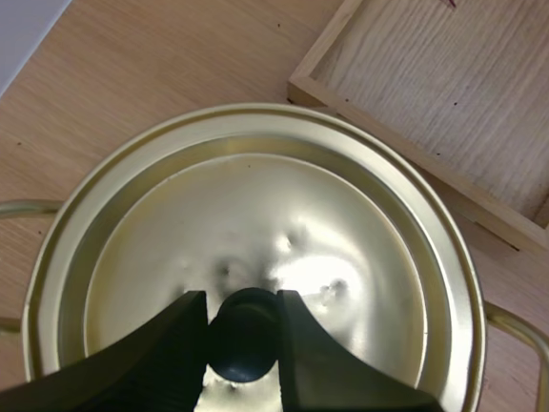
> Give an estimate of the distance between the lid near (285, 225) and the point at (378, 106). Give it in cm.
roughly 10.7 centimeters
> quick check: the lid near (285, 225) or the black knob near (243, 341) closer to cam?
the black knob
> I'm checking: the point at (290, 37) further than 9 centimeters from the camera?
yes
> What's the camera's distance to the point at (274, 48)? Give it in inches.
roughly 8.8 inches
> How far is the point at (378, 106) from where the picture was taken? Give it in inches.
roughly 8.3 inches
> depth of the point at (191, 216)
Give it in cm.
roughly 14.7 centimeters
